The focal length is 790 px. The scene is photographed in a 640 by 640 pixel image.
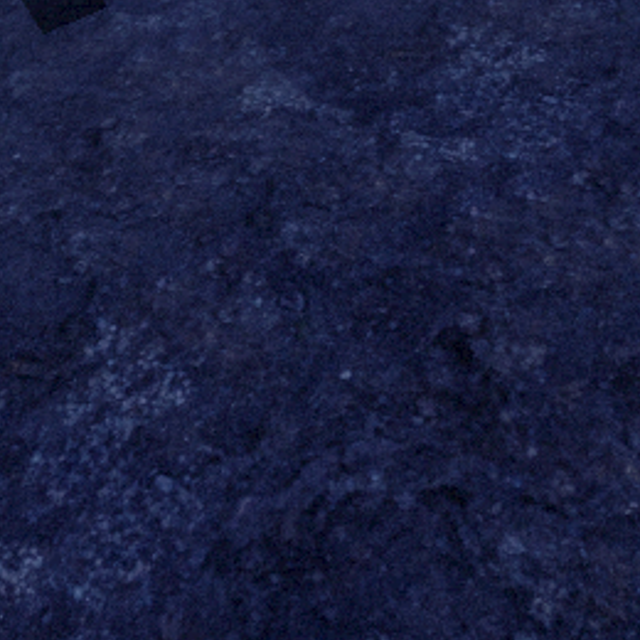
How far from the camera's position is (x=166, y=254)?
192 inches

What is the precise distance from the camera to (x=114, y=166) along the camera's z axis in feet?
18.2

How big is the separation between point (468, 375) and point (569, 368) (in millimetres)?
486

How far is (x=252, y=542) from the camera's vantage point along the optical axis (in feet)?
11.8

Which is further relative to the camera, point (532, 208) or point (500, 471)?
point (532, 208)

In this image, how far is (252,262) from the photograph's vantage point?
15.3ft

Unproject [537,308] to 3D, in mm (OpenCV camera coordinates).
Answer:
(1137, -67, 4001)

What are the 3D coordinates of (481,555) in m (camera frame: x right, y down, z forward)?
(0.69, 0.97, 3.33)

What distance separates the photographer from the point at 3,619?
3672mm

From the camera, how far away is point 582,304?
3.96 m

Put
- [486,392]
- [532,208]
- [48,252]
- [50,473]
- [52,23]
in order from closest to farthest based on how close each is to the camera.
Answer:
1. [486,392]
2. [50,473]
3. [532,208]
4. [48,252]
5. [52,23]

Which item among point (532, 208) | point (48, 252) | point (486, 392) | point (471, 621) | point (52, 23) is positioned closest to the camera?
point (471, 621)

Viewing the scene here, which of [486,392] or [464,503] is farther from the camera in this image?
[486,392]

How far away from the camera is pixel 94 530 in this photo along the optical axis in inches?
151

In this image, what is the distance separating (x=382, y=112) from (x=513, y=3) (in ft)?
4.92

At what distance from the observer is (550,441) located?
355 cm

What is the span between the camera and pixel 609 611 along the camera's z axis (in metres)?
3.08

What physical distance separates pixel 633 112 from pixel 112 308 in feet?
11.2

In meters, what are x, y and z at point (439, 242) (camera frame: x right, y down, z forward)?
(0.70, -0.45, 4.43)

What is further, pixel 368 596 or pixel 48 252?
pixel 48 252

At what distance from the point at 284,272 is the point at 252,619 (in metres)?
1.91

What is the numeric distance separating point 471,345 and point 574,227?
0.97 m

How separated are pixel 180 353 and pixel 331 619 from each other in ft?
5.51
